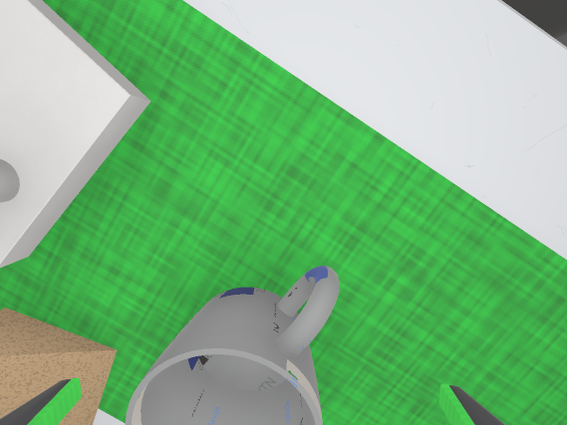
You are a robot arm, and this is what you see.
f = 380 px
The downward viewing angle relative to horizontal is 80°.
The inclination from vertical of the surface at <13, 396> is 51°.
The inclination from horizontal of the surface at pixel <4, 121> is 0°.
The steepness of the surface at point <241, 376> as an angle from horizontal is 0°.
